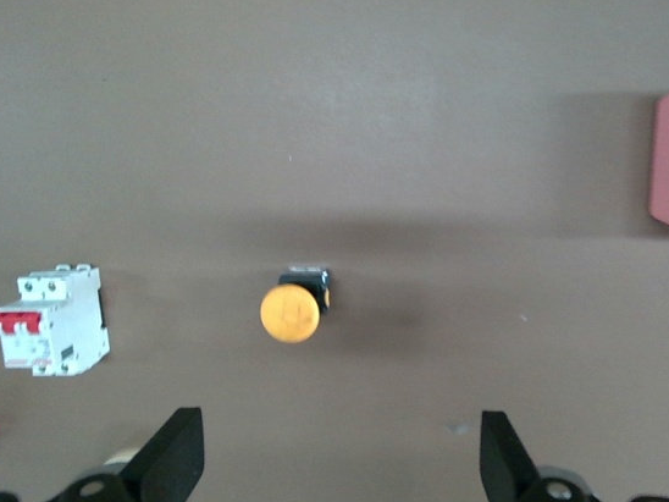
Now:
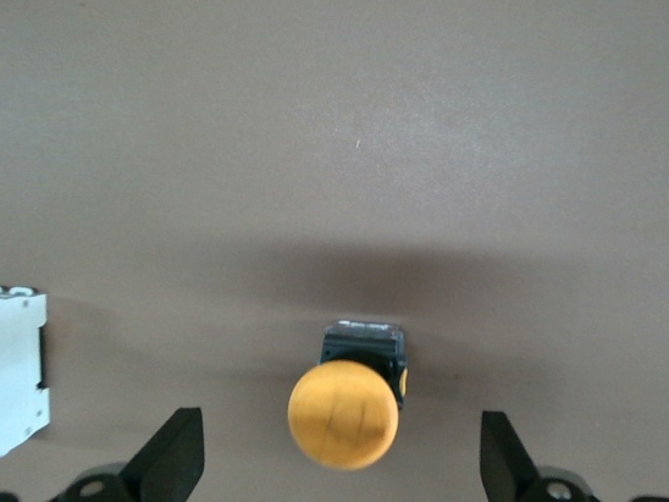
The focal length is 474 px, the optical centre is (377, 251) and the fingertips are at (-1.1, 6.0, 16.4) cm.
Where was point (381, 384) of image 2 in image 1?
[308, 295]
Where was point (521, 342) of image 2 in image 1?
[402, 272]
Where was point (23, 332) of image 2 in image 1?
[89, 294]
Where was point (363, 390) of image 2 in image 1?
[298, 298]
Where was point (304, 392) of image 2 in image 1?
[267, 302]
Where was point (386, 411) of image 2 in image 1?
[311, 308]
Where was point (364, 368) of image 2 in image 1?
[299, 287]
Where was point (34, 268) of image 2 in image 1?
[89, 249]
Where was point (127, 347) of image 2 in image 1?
[157, 297]
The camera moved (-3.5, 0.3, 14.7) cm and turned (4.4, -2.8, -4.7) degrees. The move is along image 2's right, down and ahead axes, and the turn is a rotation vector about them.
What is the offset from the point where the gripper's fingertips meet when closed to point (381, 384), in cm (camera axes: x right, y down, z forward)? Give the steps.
Same point in image 1: (308, 295)
Lens distortion: small
With the camera's turn undone = (308, 295) rotated by (-4.4, 2.8, 4.7) degrees = (326, 327)
Parallax in y = 327 - 384 = -57 px
Pixels from centre = 327 - 251 = 76 px
Depth = (focal length · move down - pixels from centre · move ahead) / parallax = (474 · 0.3 - 76 · 14.7) / (-57) = (142.2 - 1117.2) / (-57) = -975 / (-57) = 17.1 cm
Right of the camera = (x - centre x) · depth / focal length = (381 - 377) · 17.1 / 474 = 0.1 cm
Down from the camera = (y - centre y) · depth / focal length = (384 - 251) · 17.1 / 474 = 4.8 cm
From the fingertips = (right, down, depth) - fingertips = (0.1, 4.8, 17.1) - (-1.1, 6.0, 16.4) = (1.2, -1.2, 0.7) cm
If I closed now, would that point be between the fingertips? maybe
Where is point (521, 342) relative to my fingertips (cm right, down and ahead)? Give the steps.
Same point in image 1: (402, 272)
Lens distortion: small
With the camera's turn undone = (402, 272) rotated by (-4.4, 2.8, 4.7) degrees = (422, 312)
Parallax in x = 422 - 521 = -99 px
Pixels from centre = 422 - 377 = 45 px
Depth = (focal length · move right - pixels from centre · move ahead) / parallax = (474 · (-3.5) - 45 · 14.7) / (-99) = (-1659 - 661.5) / (-99) = -2320.5 / (-99) = 23.4 cm
Right of the camera = (x - centre x) · depth / focal length = (521 - 377) · 23.4 / 474 = 7.1 cm
Down from the camera = (y - centre y) · depth / focal length = (342 - 251) · 23.4 / 474 = 4.5 cm
From the fingertips = (right, down, depth) - fingertips = (7.1, 4.5, 23.4) - (-1.1, 6.0, 16.4) = (8.2, -1.5, 7.0) cm
If I closed now, would that point be between the fingertips? no
